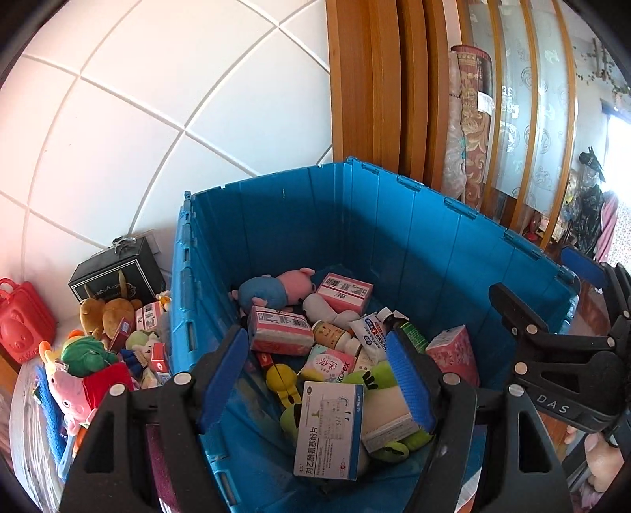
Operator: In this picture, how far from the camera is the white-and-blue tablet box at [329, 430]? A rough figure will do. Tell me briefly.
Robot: 219 millimeters.
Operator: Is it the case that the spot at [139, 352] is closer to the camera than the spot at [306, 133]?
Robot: yes
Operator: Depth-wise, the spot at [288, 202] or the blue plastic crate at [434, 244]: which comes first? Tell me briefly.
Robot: That's the blue plastic crate at [434, 244].
